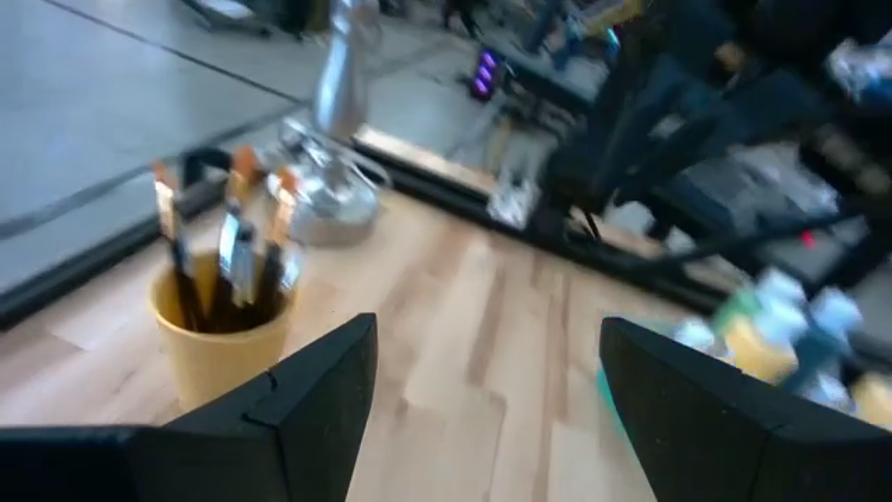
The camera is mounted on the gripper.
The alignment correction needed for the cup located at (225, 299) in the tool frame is 6 in to the left and 3 in down.
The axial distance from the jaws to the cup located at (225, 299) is 7 in.
